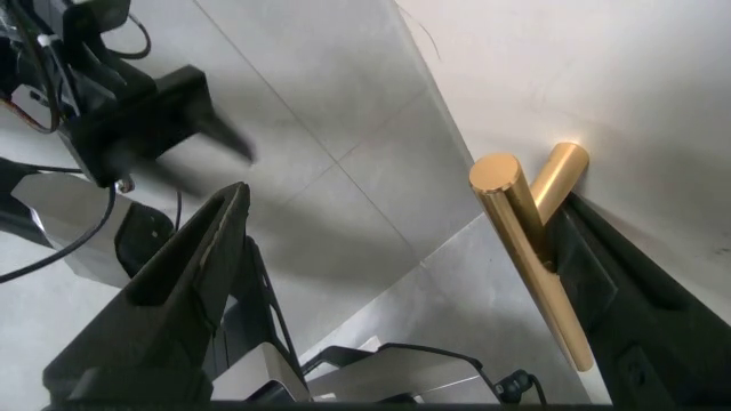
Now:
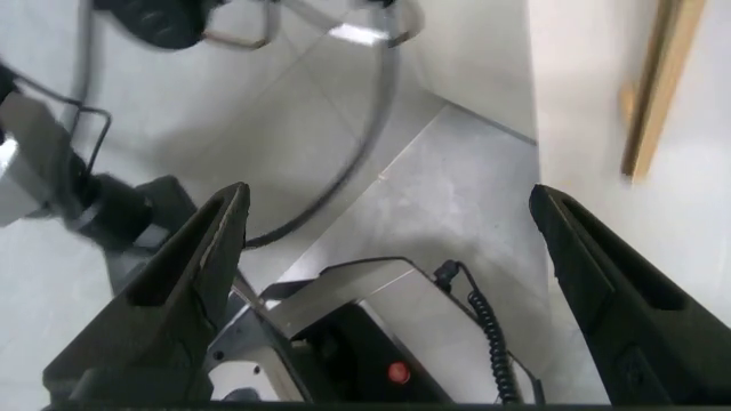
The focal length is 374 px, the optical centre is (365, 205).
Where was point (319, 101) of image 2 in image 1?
[354, 198]
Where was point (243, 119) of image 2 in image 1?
[275, 215]
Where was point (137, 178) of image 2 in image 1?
hidden
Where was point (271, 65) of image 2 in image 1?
[304, 169]
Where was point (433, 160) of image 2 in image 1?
[478, 258]
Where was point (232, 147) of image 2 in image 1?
[262, 239]
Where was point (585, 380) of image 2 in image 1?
out of view
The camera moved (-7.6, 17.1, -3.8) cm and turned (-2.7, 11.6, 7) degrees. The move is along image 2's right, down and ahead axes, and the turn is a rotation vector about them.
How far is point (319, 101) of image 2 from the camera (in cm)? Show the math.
Match in image 1: (354, 198)
Lens distortion: small
Without the rotation = (354, 198) rotated by (2.7, -11.6, -7) degrees = (275, 186)
Shift in y = 186 − 101 = 85 px
Pixels from centre = 186 − 205 = -19 px
Depth = (focal length × move down − pixels from centre × move ahead) / shift = (374 × 17.1 − (-19) × (-3.8)) / 85 = (6395.4 − 72.2) / 85 = 6323.2 / 85 = 74.4 cm
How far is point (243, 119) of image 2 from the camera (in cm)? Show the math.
Match in image 1: (275, 215)
Lens distortion: small
Without the rotation = (275, 215) rotated by (2.7, -11.6, -7) degrees = (191, 214)
Shift in y = 214 − 119 = 95 px
Pixels from centre = 214 − 205 = 9 px
Depth = (focal length × move down − pixels from centre × move ahead) / shift = (374 × 17.1 − 9 × (-3.8)) / 95 = (6395.4 − (-34.2)) / 95 = 6429.6 / 95 = 67.7 cm
